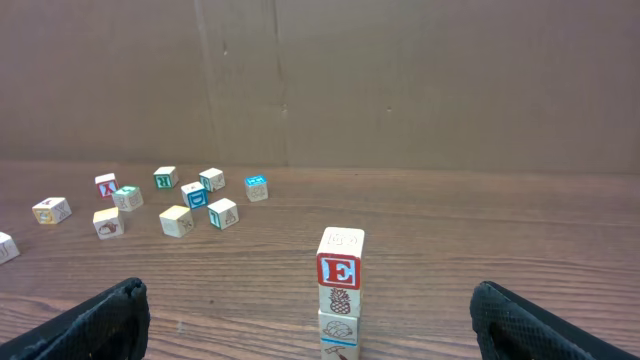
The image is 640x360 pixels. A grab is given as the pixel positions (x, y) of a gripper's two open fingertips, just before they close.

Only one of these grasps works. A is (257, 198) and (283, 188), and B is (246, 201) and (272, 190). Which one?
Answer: B

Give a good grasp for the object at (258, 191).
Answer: [[240, 196], [273, 191]]

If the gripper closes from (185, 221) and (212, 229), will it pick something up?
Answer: No

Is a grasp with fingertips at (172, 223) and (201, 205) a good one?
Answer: No

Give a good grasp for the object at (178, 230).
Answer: [[157, 226], [198, 230]]

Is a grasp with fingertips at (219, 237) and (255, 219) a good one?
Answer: No

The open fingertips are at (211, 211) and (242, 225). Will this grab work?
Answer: Yes

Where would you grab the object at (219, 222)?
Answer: [[204, 216], [245, 222]]

